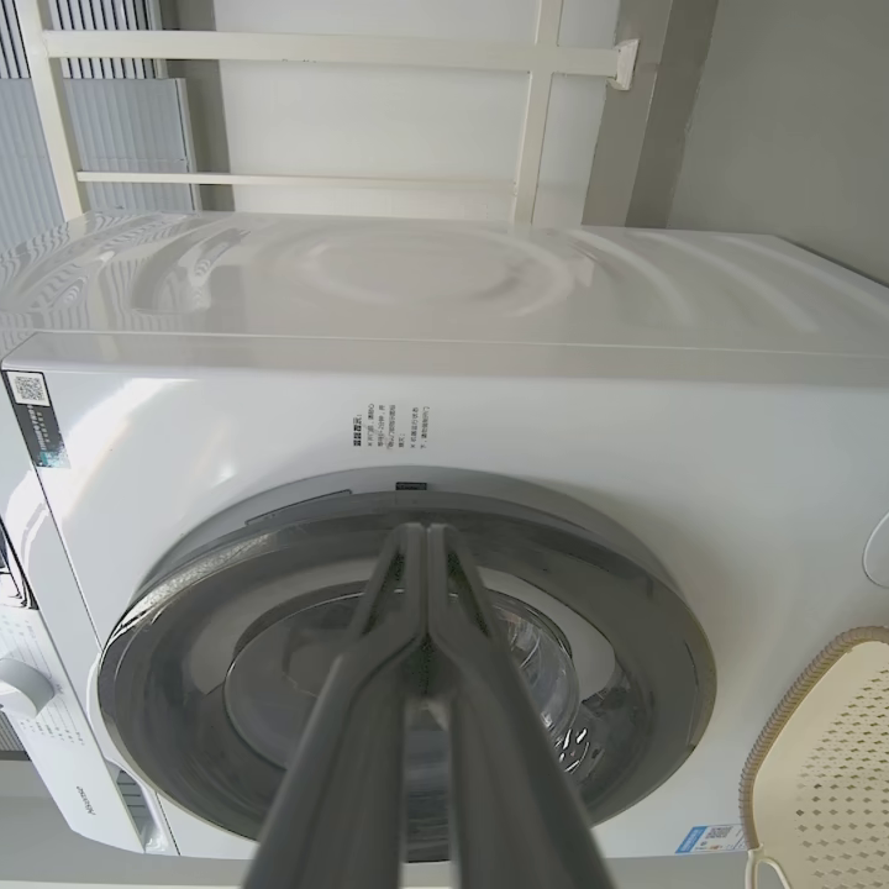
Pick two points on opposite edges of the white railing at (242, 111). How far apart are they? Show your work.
Real size ≈ 76.9 cm
Endpoints: (38, 111), (547, 111)
Size in pixels = 547 − 38 = 509 px
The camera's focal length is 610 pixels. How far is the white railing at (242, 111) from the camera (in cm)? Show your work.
Depth = focal length × real size / size in pixels = 610 × 76.9 / 509 = 92.2 cm
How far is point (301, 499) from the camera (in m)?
0.35
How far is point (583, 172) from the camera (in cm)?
102.7
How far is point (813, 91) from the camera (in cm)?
62.6
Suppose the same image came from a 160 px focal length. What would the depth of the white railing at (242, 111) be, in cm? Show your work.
Depth = focal length × real size / size in pixels = 160 × 76.9 / 509 = 24.2 cm
